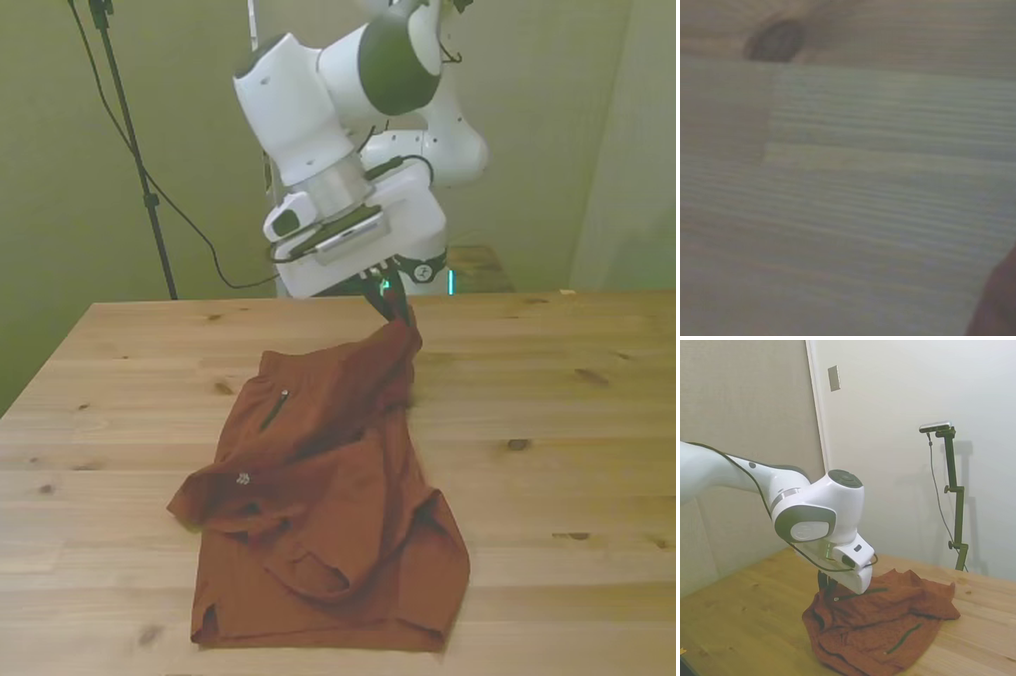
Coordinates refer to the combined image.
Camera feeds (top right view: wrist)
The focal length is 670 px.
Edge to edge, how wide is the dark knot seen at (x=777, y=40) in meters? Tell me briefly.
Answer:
About 0.019 metres, judging by the image.
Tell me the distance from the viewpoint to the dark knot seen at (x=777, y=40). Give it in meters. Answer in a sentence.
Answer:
That's 0.305 metres.
